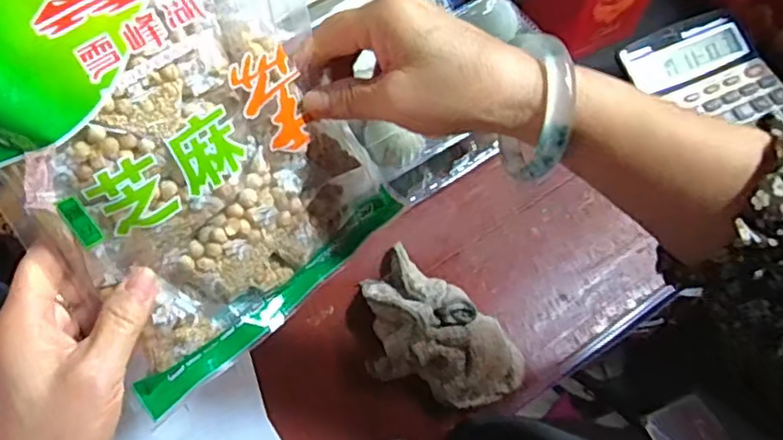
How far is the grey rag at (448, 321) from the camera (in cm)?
48.5
